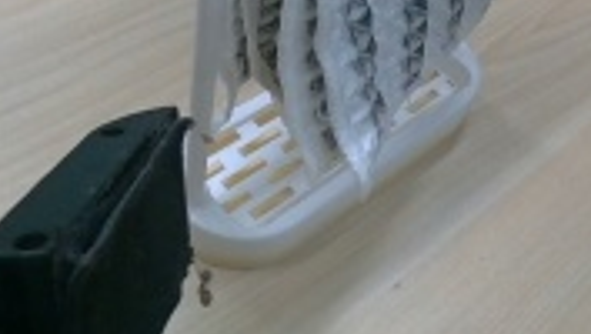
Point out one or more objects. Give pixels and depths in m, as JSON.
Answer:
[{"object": "rack", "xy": [288, 198], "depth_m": 0.302}]

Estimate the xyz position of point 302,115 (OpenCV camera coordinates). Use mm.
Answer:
(2, -15, 214)

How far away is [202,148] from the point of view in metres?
0.252

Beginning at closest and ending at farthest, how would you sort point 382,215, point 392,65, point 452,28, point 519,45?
point 392,65 → point 452,28 → point 382,215 → point 519,45

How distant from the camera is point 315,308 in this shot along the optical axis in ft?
0.951

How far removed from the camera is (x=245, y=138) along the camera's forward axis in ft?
1.047

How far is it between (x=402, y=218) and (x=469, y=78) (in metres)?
0.079

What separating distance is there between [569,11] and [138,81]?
0.258 m

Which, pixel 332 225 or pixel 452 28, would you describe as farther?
pixel 332 225

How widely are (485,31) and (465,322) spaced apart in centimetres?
18.1

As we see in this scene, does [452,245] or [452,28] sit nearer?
[452,28]

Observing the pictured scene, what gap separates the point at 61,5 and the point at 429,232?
0.212 metres

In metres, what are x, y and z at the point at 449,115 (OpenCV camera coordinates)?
(0.071, -0.024, 0.330)

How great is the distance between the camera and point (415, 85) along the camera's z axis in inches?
10.42

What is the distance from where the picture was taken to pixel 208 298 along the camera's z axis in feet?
0.937

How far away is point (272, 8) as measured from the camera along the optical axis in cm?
23.0

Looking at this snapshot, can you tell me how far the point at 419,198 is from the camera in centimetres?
32.8

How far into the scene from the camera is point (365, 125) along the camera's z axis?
223 mm
